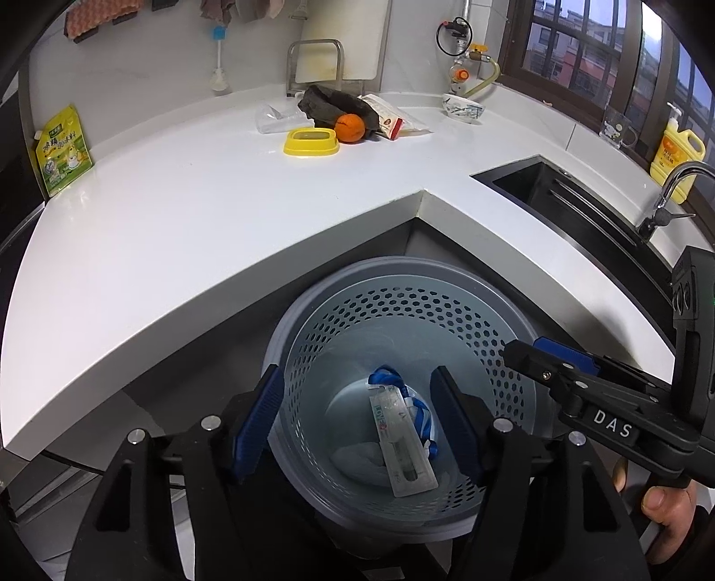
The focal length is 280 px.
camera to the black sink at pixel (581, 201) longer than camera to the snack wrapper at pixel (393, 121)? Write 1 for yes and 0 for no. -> 1
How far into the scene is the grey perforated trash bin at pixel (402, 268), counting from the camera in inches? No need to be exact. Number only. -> 11
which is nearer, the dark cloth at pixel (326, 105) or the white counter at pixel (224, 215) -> white counter
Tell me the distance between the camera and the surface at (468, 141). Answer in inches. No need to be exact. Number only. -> 17
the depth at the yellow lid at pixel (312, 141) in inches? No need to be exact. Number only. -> 11
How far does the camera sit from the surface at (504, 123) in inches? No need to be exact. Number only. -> 23
